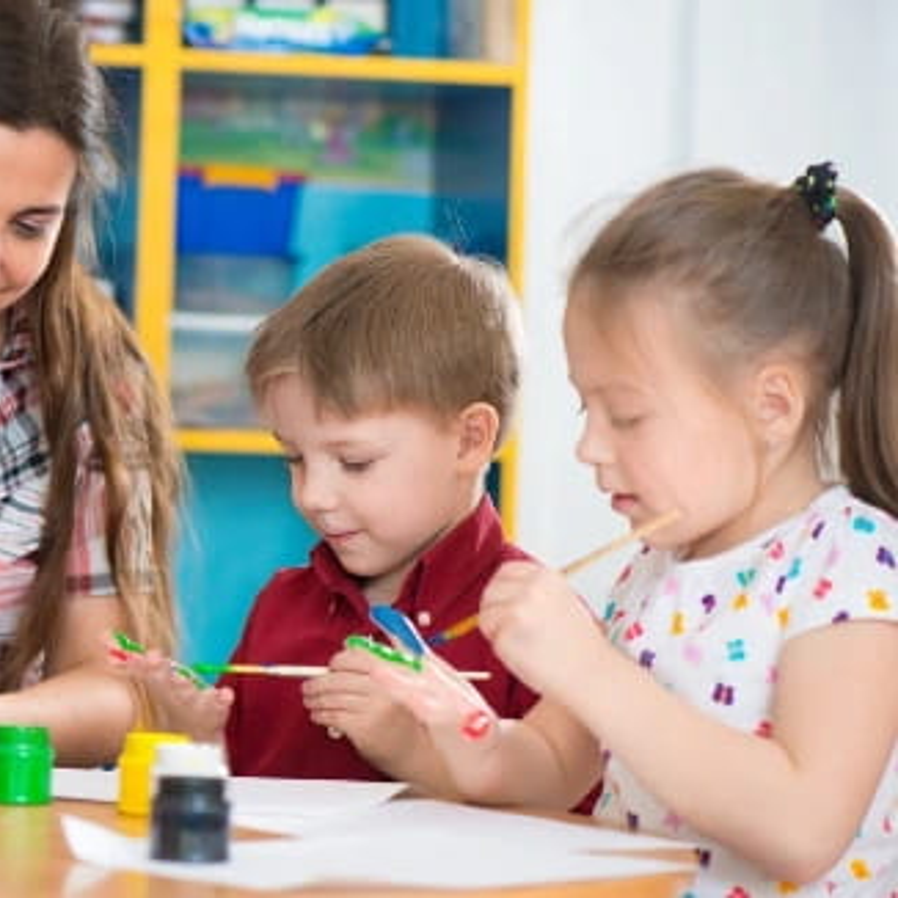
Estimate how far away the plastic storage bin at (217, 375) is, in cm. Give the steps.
Endpoints: (217, 312), (217, 427)
Physical size ≈ 10.1 cm
Size in pixels = 427 - 312 = 115 px
Focal length ≈ 4120 px
Depth = focal length * physical size / size in pixels = 4120 * 10.1 / 115 = 361.8 cm
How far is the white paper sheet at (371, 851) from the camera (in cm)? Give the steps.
Endpoints: (66, 843), (685, 874)
Physical size ≈ 27.4 cm
Size in pixels = sqrt((685 - 66)^2 + (874 - 843)^2) = 620 px
Depth = focal length * physical size / size in pixels = 4120 * 27.4 / 620 = 182.1 cm
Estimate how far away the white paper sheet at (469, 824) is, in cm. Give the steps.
Endpoints: (310, 827), (690, 846)
Physical size ≈ 18.0 cm
Size in pixels = sqrt((690 - 310)^2 + (846 - 827)^2) = 380 px
Depth = focal length * physical size / size in pixels = 4120 * 18.0 / 380 = 195.2 cm
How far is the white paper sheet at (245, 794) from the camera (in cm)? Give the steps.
Endpoints: (53, 787), (390, 801)
Physical size ≈ 16.6 cm
Size in pixels = sqrt((390 - 53)^2 + (801 - 787)^2) = 337 px
Depth = focal length * physical size / size in pixels = 4120 * 16.6 / 337 = 202.9 cm
